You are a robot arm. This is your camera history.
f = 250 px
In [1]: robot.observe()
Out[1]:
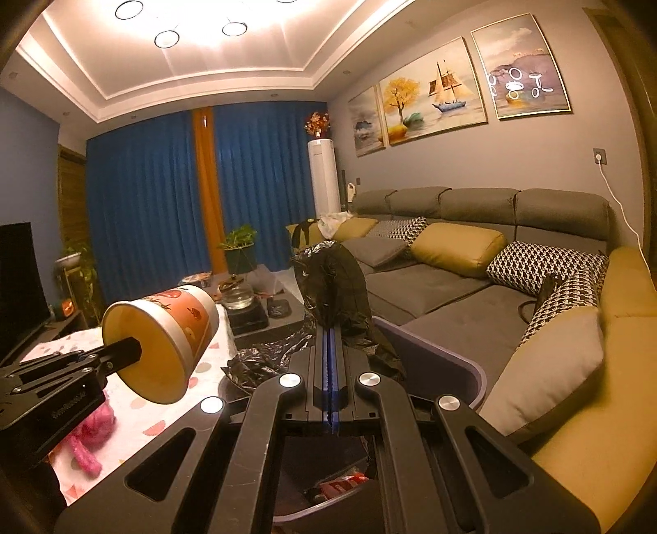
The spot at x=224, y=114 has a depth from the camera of 9 feet.
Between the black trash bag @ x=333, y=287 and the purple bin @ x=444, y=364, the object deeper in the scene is the purple bin.
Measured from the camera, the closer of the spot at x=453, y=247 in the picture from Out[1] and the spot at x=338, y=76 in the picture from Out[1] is the spot at x=453, y=247 in the picture from Out[1].
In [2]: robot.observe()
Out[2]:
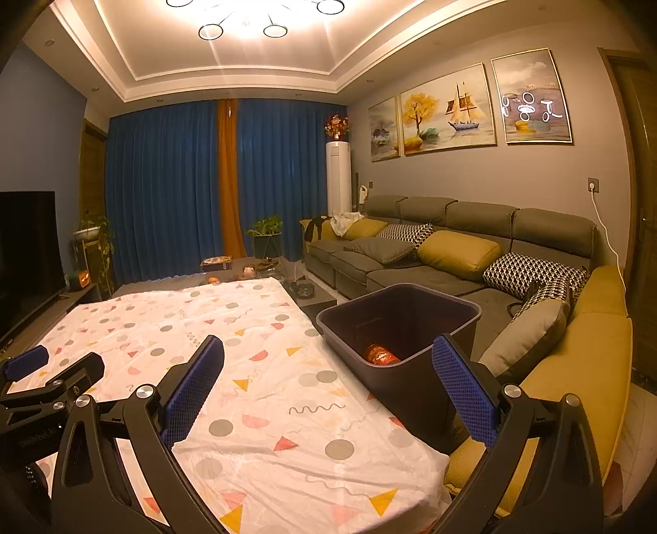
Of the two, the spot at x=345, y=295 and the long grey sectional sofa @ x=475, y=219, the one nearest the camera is the long grey sectional sofa @ x=475, y=219.
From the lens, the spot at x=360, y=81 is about 8 feet away.
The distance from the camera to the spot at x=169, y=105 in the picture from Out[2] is 8 feet.
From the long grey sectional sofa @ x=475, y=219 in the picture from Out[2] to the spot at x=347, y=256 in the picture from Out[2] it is 4 feet.
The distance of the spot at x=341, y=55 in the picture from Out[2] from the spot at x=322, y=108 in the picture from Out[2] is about 4 feet.
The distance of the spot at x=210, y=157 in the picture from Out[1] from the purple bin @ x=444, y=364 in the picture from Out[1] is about 11 feet.
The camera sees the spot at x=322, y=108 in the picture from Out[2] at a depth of 11 feet.
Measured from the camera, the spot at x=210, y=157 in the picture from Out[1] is 9 feet away.
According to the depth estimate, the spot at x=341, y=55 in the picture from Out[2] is 7 feet from the camera.
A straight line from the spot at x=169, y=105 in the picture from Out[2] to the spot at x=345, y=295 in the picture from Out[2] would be 11 feet long.
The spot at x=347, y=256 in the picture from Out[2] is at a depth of 7 feet.
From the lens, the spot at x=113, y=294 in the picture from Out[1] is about 8 feet away.
